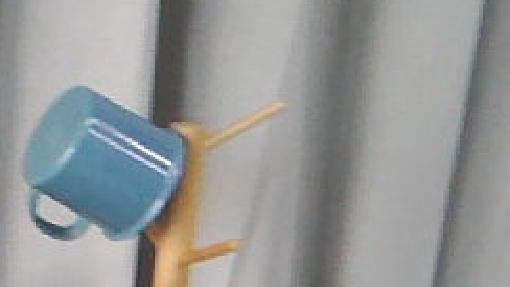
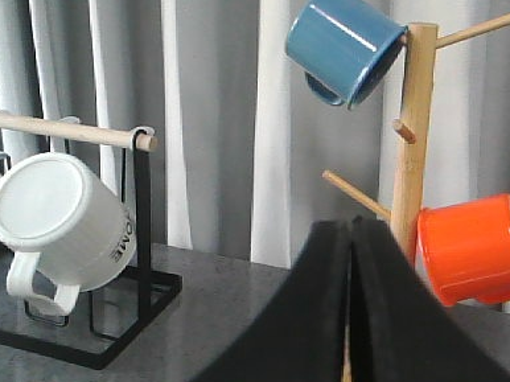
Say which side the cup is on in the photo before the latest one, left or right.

Left

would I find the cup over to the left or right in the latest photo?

Right

